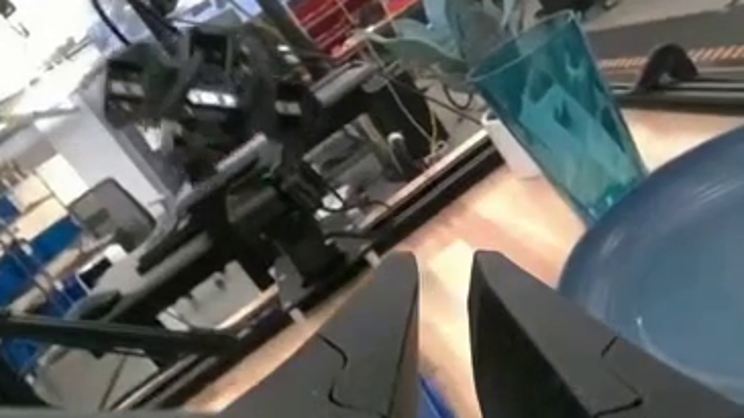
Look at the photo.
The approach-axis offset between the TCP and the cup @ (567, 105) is 374 mm.
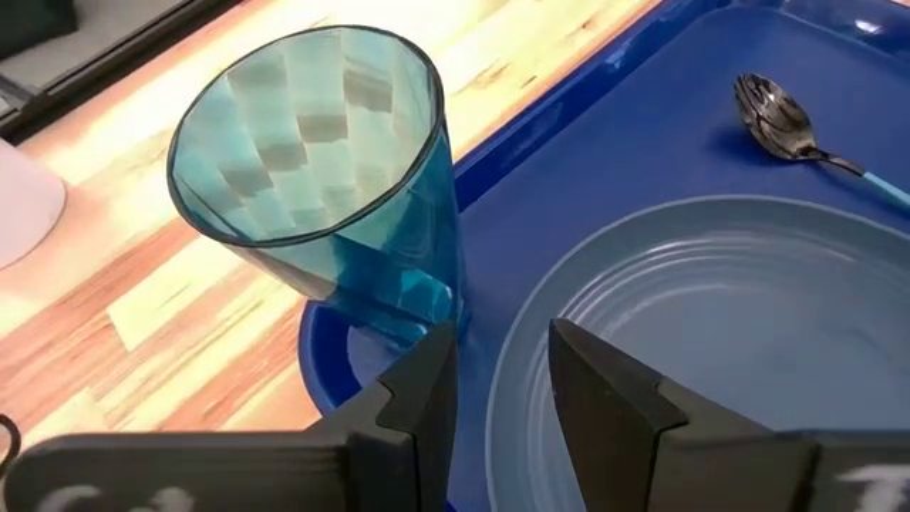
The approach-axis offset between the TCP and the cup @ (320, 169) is 105 mm.
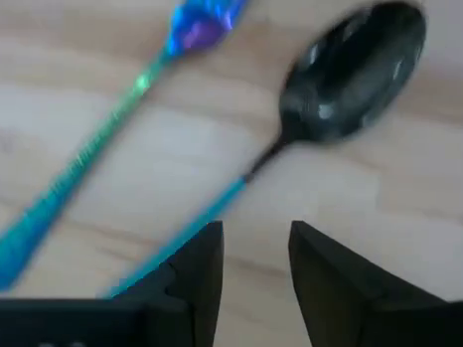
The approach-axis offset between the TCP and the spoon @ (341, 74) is 42 mm.
